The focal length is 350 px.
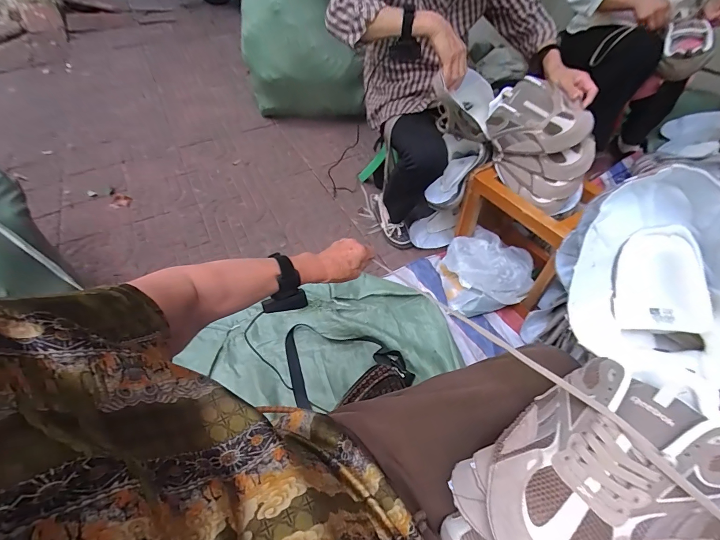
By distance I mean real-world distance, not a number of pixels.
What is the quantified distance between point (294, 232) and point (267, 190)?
0.311 metres

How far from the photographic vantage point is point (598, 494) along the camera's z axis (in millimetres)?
293

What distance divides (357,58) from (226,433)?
148.3 cm

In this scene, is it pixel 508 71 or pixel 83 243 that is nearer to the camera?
pixel 83 243

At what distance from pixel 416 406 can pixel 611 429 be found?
0.202 metres

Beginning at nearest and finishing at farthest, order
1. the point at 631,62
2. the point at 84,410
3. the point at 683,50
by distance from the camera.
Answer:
the point at 84,410 → the point at 683,50 → the point at 631,62

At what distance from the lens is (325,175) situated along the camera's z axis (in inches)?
58.39

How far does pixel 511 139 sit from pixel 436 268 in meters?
0.423

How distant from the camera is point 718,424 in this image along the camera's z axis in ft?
0.942

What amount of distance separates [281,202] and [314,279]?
0.926 meters

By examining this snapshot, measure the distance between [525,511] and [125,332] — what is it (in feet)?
1.201

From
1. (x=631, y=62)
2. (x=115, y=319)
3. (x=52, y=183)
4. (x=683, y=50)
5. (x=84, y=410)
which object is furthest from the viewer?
(x=52, y=183)

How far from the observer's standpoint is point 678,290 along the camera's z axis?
38.5 centimetres

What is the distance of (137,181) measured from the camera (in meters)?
1.435

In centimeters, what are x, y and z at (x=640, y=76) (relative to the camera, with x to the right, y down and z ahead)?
(86.7, -59.9, 106.9)

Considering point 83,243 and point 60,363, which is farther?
point 83,243

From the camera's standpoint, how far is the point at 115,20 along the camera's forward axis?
1877mm

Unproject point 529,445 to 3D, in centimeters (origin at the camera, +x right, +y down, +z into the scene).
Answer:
(16.4, 17.0, 33.5)

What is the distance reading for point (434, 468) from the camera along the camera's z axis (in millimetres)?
394

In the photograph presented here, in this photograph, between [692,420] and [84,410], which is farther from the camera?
[692,420]

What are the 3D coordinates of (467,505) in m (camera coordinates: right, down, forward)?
(0.104, 0.229, 0.336)

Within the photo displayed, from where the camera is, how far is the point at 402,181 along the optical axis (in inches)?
35.90

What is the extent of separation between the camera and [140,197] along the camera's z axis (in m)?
1.373
